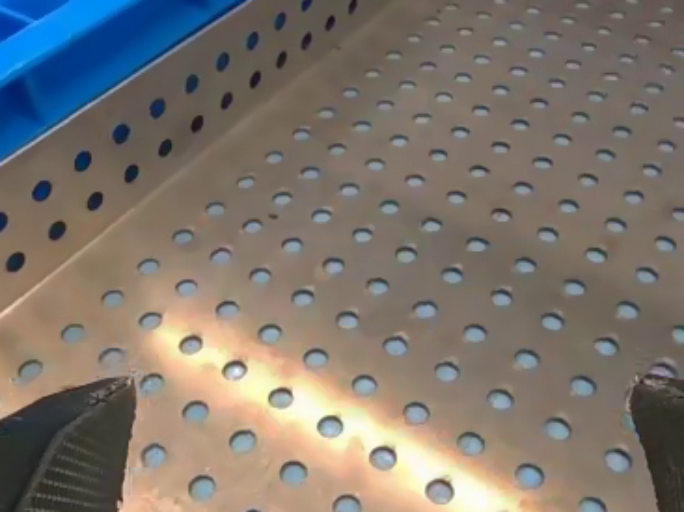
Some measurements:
Operator: What's the spatial distance between the spot at [442, 283] and the spot at [71, 414]? Report lengths in cm.
Robot: 16.9 centimeters
Operator: From where this photo was taken, how far away is the spot at [71, 414]? Report lengths in cm.
Robot: 7.9 centimeters
Operator: Depth to the spot at [205, 371], please. Report lengths in cm.
Robot: 21.2 centimeters
Operator: What's the range from the camera to the spot at [442, 283]? Report lengths in cm.
Robot: 23.6 centimeters
Operator: I'd like to know the distance between the spot at [304, 95] and the spot at [349, 483]. Report lengths in cm.
Robot: 17.0 centimeters
Operator: Say the depth of the spot at [304, 95]. Report lengths in cm.
Robot: 30.4 centimeters
Operator: From the camera, how far is the spot at [226, 490]? Report lengths in cm.
Robot: 18.6 centimeters
